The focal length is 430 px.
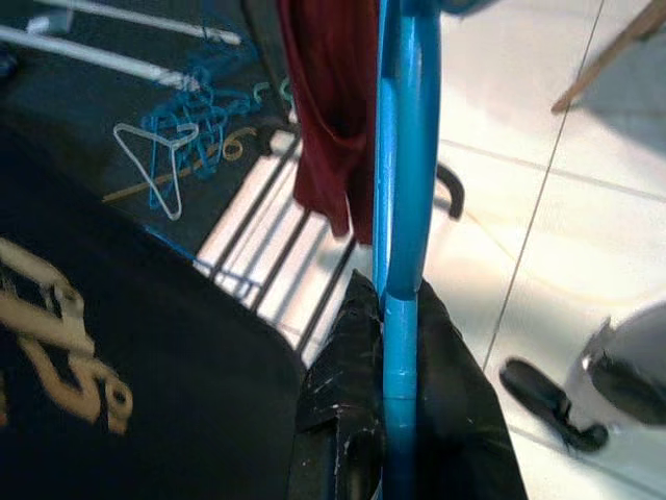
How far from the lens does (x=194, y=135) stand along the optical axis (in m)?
1.08

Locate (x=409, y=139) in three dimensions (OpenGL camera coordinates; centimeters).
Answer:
(1.1, 1.7, -6.5)

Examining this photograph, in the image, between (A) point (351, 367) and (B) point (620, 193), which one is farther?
(B) point (620, 193)

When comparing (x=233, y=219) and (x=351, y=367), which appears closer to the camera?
(x=351, y=367)

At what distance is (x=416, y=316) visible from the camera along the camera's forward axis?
0.07 meters

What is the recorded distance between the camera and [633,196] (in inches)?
34.48

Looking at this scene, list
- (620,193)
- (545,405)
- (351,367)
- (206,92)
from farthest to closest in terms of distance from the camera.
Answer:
(206,92) > (620,193) > (545,405) > (351,367)

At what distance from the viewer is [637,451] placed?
67.5cm

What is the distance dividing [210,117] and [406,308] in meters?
1.15

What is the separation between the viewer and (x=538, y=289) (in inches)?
31.96

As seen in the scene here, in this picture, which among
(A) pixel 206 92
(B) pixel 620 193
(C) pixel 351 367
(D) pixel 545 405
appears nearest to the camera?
(C) pixel 351 367

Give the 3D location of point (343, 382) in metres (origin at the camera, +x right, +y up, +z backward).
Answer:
(0.001, -0.020, -0.064)

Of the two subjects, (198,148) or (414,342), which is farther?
(198,148)

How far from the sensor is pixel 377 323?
0.08m

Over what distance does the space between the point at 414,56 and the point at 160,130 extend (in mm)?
1181

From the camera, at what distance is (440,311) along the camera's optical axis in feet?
0.26

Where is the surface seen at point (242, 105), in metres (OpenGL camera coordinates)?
(-0.244, 0.377, -1.114)

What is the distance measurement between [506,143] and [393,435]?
40.55 inches

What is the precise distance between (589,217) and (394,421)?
957 mm

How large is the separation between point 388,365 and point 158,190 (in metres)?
1.06

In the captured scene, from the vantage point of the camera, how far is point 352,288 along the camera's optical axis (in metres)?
0.09

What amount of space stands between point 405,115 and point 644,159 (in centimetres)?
109.1

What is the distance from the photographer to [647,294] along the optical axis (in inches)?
30.77
